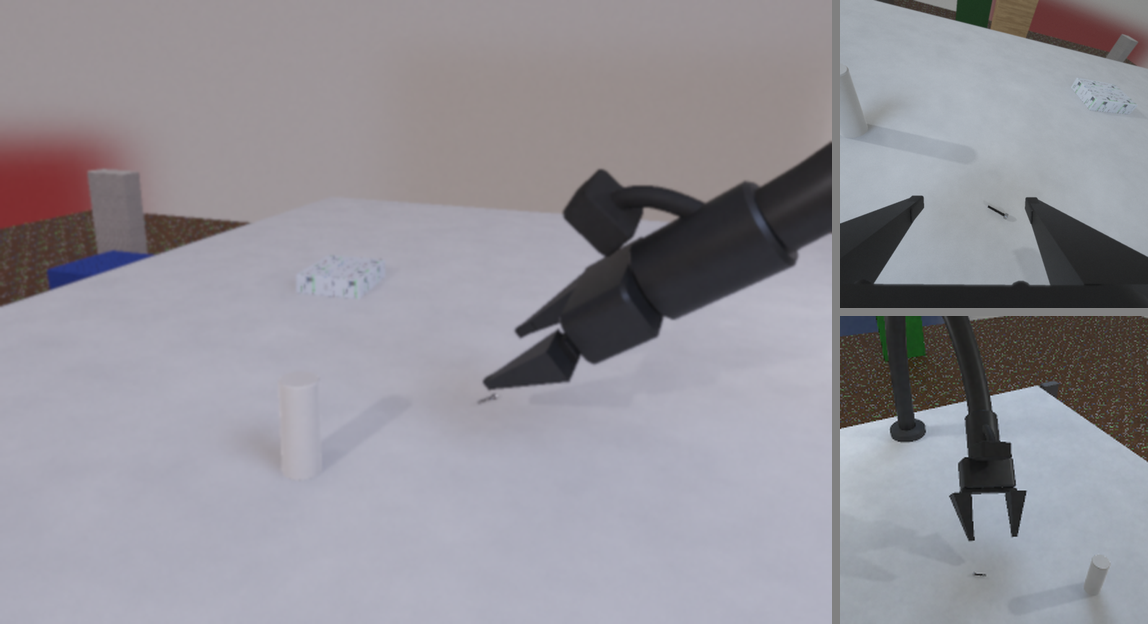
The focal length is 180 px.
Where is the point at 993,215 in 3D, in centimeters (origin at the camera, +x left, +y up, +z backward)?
(0.1, -6.0, -17.7)

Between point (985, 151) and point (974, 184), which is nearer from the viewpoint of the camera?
point (974, 184)

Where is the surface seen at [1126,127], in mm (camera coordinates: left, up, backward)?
(-265, 52, -367)

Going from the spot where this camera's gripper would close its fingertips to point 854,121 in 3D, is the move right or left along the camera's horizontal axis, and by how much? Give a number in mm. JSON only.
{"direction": "left", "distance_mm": 125}

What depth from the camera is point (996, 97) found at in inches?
12.56

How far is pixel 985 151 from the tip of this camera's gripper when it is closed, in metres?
0.12

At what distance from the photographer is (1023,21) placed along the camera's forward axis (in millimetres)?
1480

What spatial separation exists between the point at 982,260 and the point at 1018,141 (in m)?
0.16

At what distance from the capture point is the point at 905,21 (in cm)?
43.5

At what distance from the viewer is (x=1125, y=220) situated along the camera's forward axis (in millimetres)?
214

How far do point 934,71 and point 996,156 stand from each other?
205mm

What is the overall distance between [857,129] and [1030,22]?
5.659ft

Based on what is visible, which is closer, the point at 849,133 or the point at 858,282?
the point at 858,282

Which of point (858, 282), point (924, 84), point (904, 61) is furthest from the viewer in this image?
point (904, 61)

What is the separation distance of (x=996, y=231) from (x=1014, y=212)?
1.10 inches

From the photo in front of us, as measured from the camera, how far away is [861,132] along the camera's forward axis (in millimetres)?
195

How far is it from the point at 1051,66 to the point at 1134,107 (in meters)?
0.22

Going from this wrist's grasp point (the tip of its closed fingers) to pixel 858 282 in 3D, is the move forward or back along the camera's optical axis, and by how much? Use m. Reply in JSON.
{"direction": "back", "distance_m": 0.081}

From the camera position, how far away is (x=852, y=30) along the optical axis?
34.4 cm

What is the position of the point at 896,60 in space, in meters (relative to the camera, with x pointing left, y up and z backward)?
(0.167, 0.159, -0.314)

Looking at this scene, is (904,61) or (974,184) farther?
(904,61)

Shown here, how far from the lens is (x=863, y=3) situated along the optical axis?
1.450ft

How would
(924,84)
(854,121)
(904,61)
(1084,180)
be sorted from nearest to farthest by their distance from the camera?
1. (854,121)
2. (1084,180)
3. (924,84)
4. (904,61)

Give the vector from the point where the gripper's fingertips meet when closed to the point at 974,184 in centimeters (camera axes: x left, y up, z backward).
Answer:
(0.8, -0.1, -7.4)

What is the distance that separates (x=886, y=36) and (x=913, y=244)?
0.40m

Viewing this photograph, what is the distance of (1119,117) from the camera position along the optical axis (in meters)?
0.39

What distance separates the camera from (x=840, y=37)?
0.32 metres
